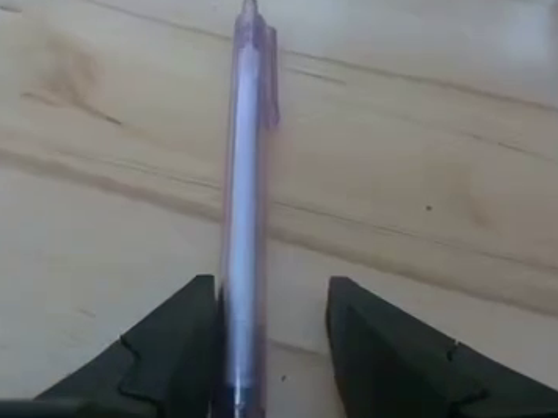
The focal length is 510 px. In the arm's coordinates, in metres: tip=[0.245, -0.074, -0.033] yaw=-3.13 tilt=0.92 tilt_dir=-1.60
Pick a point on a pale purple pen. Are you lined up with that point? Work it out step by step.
Pale purple pen: at (240, 223)
Going straight down, the gripper lands at: (273, 295)
Gap right in the image ≈ -0.008 m
Gap up in the image ≈ 0.013 m
Image right, in the arm's axes = (cos(yaw), sin(yaw)) = (cos(-3.13), sin(-3.13)) = (-1.000, -0.012)
Image up, in the arm's axes = (-sin(yaw), cos(yaw)) = (0.012, -1.000)
Move = gap right × image right + gap up × image up = -0.008 × (-1.000, -0.012) + 0.013 × (0.012, -1.000) = (0.008, -0.013) m
New position = tip + move = (0.245, -0.074) + (0.008, -0.013) = (0.253, -0.087) m
Distance to move = √(0.008² + (-0.013)²) = 0.015 m
Lined up (within 0.02 m)? 0.015 < 0.02, so yes
